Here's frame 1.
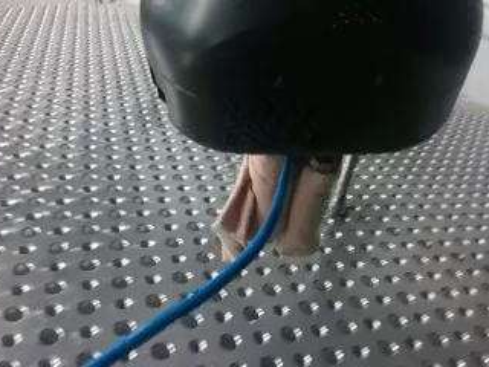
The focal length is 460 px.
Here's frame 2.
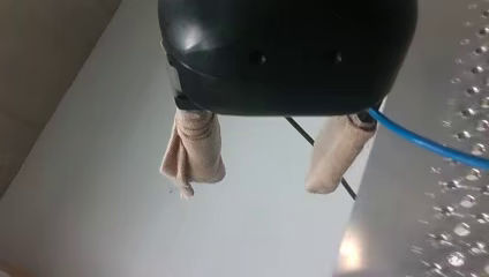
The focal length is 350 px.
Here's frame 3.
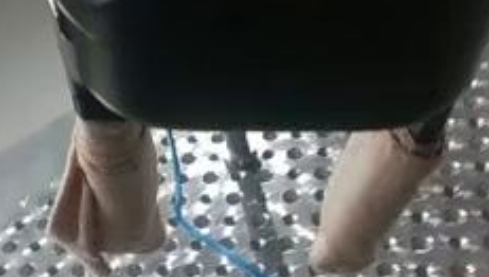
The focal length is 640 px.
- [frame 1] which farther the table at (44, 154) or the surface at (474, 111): the surface at (474, 111)
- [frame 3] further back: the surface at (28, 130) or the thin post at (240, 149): the surface at (28, 130)
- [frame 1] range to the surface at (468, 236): 31 centimeters
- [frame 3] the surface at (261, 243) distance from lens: 29 centimeters
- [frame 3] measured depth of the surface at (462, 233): 27 centimeters
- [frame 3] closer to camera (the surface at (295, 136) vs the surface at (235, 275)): the surface at (235, 275)
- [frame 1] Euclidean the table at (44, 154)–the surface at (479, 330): 28 centimeters
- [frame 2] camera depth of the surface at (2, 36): 171 centimeters
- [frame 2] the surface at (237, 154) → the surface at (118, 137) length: 61 centimeters
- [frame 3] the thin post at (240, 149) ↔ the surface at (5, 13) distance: 165 centimeters
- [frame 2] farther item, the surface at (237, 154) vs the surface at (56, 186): the surface at (56, 186)
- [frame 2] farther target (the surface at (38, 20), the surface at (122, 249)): the surface at (38, 20)
